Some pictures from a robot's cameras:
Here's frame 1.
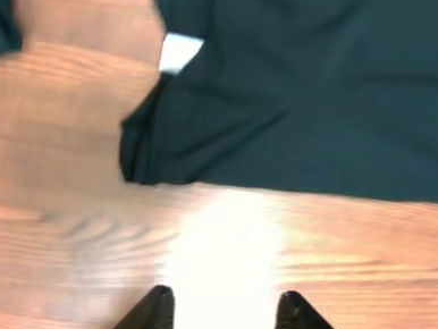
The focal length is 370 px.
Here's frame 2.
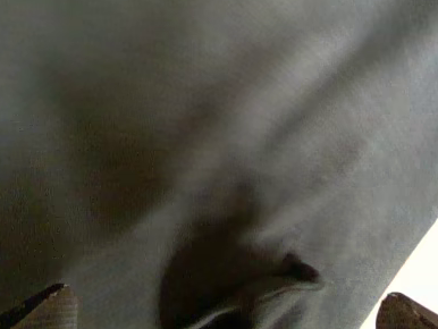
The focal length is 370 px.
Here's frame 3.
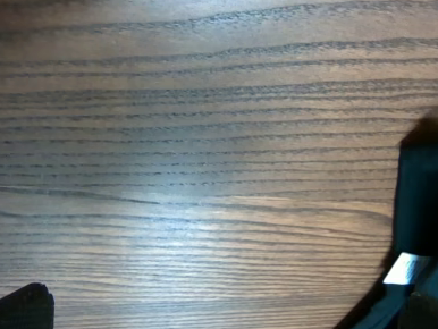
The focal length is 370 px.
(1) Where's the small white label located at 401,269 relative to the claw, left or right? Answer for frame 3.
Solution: right
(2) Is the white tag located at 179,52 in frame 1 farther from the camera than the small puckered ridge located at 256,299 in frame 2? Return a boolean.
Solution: true
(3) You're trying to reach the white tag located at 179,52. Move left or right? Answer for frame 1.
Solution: left
